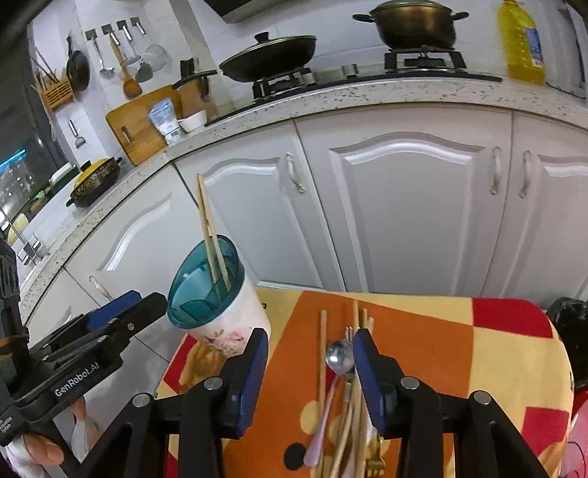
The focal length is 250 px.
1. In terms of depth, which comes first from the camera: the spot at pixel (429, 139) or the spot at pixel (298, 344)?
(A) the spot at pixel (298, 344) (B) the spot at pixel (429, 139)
A
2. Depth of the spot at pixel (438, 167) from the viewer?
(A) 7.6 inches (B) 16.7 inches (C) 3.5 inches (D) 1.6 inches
B
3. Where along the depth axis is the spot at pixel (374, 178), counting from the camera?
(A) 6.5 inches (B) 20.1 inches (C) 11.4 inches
B
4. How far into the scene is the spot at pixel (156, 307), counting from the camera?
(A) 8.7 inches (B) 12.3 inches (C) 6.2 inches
C
